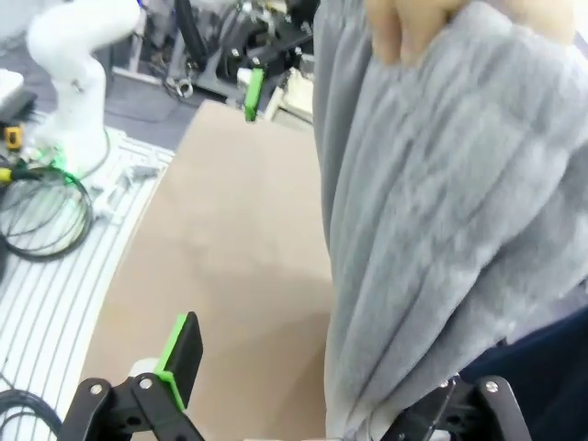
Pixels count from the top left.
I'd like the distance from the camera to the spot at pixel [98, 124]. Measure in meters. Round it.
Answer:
0.63 meters
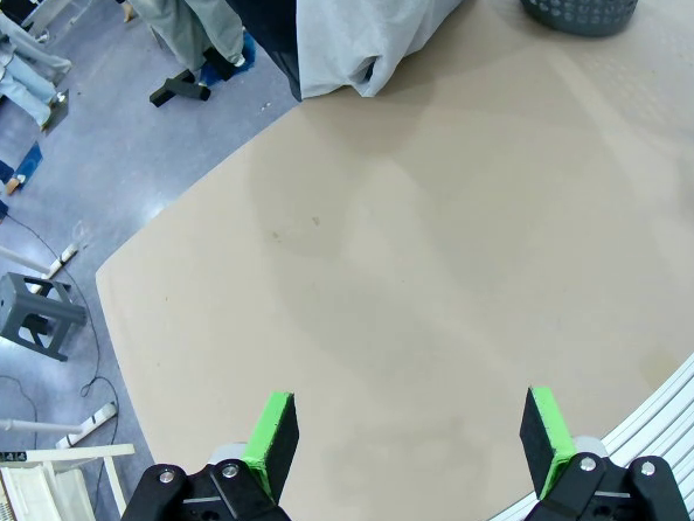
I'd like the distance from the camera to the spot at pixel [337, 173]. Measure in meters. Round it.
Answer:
0.54 meters
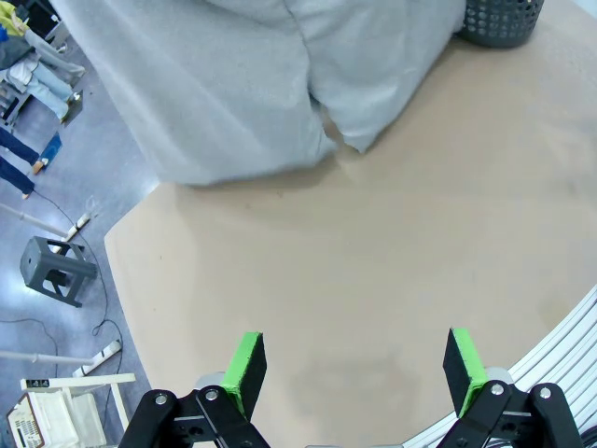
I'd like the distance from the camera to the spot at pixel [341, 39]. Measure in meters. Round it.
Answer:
0.35 meters
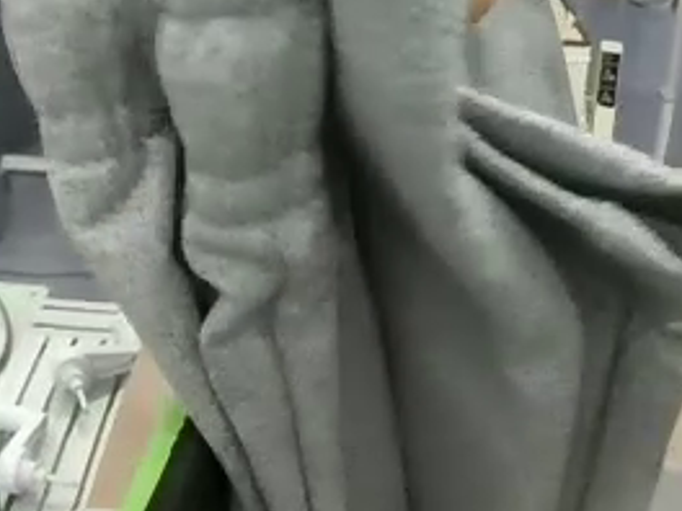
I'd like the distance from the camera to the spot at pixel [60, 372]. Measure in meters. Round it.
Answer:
0.84 meters
